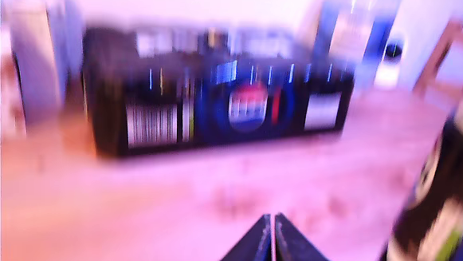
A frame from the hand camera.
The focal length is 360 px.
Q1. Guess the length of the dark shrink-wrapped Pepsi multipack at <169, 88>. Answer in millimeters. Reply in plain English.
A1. Approximately 386mm.

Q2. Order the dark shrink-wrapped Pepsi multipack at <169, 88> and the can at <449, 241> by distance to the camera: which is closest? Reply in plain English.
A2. Going with the can.

